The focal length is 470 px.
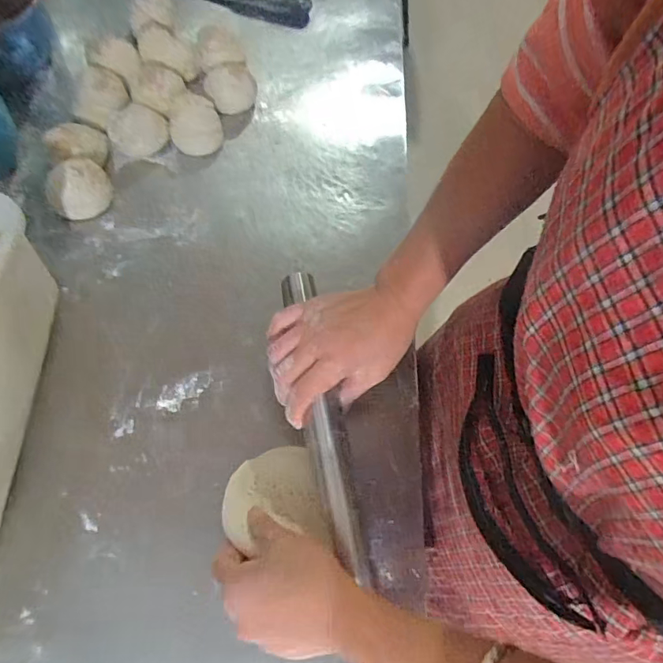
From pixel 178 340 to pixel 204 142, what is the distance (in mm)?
244

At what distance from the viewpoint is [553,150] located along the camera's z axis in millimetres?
332

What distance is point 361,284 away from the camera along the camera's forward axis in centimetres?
50.5

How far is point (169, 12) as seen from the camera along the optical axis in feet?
1.94

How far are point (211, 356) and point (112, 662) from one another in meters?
0.25

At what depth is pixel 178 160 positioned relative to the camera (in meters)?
0.56

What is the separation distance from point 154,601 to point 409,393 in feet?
0.94

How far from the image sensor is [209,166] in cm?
54.5

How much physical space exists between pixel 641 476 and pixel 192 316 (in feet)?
1.34

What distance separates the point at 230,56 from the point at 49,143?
240mm

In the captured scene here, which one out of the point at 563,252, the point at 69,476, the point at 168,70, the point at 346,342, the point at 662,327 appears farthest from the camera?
the point at 168,70

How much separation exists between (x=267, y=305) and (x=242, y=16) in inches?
17.25

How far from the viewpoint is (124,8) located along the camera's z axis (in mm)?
671

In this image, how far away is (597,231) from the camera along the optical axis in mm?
164

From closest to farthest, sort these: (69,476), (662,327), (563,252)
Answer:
(662,327) < (563,252) < (69,476)

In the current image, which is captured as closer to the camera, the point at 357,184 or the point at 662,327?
the point at 662,327

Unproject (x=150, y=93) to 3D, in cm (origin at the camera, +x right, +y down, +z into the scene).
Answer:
(-21.2, -27.9, 55.2)

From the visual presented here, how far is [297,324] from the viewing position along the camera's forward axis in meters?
0.39

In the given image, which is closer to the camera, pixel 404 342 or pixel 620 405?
pixel 620 405

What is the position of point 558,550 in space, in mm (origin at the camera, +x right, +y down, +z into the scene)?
(152, 147, 316)

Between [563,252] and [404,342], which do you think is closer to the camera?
[563,252]

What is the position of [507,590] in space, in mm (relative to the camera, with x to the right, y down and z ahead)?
(137, 203, 369)

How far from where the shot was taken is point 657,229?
0.15 metres
